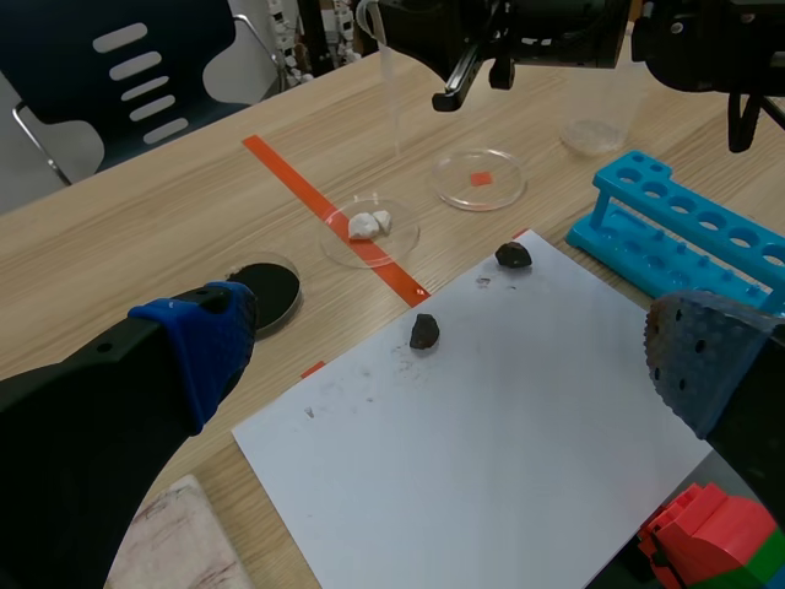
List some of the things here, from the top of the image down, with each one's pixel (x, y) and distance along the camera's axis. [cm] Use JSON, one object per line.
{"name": "dark blue chair", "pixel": [133, 70], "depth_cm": 97.4}
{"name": "clear plastic beaker", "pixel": [600, 107], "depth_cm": 46.2}
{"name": "red plastic block", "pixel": [485, 178], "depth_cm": 48.6}
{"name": "clear petri dish", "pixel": [476, 179], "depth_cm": 48.5}
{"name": "white rock", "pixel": [383, 217], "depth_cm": 44.3}
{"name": "white rock", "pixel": [362, 226], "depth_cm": 43.7}
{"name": "blue test tube rack", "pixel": [659, 234], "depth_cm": 40.1}
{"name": "clear petri dish", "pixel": [391, 248], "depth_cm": 43.4}
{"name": "black rock", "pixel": [513, 254], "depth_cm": 40.1}
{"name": "clear petri dish", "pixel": [275, 281], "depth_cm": 41.6}
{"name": "black rock", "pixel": [426, 331], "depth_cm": 35.9}
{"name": "white paper sheet", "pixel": [509, 428], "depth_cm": 32.4}
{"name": "red plastic block", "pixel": [707, 533], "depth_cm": 23.9}

